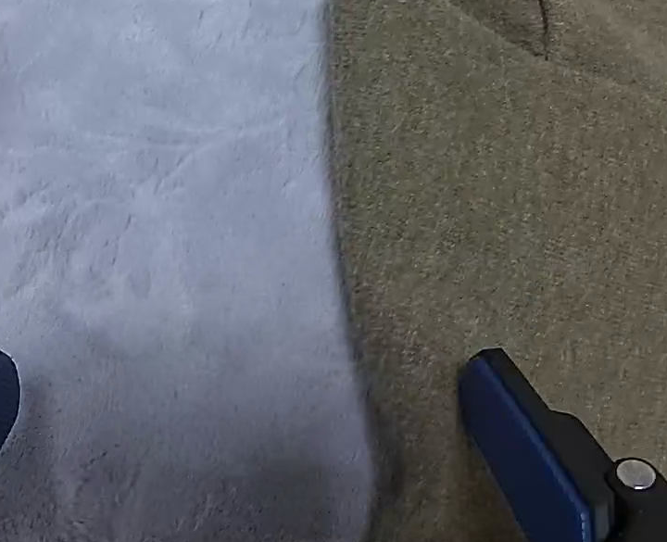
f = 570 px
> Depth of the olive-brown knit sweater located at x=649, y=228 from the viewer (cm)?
about 14.3 centimetres
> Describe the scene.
A pale, bluish-lilac plush fabric covers the left side, and an olive-brown knit cloth or garment lies on the right. A dark blue and black gripper finger with a silver round fastener reaches in at the lower right, and part of another dark piece shows at the left edge.
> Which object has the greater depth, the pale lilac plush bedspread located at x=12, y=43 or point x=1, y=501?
the pale lilac plush bedspread located at x=12, y=43
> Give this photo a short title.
Gripper over two fabrics
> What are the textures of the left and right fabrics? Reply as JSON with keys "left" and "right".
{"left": "soft, plush", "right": "knitted, flecked"}
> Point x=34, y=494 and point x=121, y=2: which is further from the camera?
point x=121, y=2
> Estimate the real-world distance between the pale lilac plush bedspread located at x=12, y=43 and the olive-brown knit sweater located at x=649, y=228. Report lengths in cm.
about 19.7 centimetres
